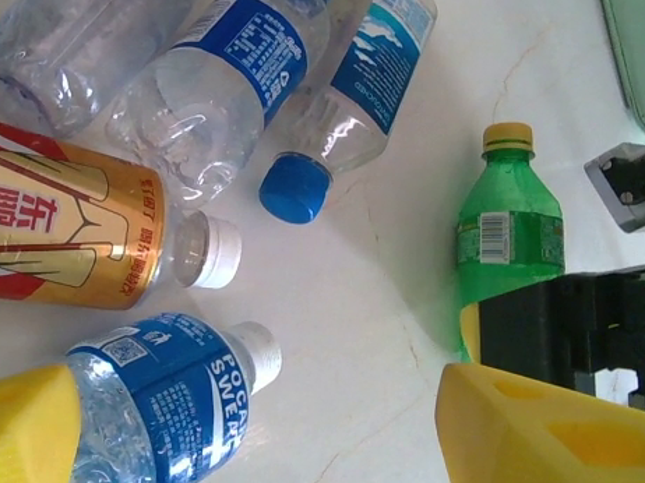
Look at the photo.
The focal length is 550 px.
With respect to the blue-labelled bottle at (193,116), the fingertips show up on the right side of the frame.
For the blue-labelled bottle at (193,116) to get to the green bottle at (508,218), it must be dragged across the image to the right.
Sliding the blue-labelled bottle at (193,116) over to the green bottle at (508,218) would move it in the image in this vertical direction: down.
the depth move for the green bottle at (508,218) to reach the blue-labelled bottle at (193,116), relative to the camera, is closer
